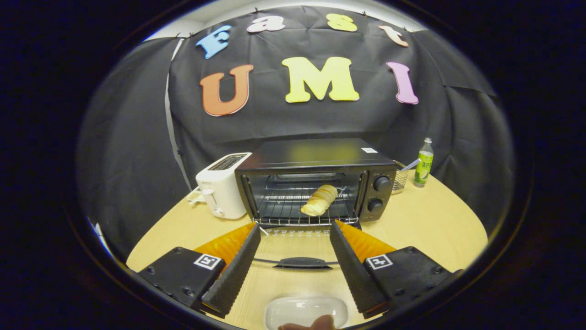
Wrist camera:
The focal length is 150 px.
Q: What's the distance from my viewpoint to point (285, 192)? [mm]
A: 413 millimeters
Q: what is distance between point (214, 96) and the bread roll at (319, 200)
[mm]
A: 754 millimeters
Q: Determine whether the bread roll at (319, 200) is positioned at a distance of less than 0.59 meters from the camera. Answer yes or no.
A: yes
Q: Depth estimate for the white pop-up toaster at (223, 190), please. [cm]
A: 31 centimeters
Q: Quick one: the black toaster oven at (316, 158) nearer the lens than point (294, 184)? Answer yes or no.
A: yes
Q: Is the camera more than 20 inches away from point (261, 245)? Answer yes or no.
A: no
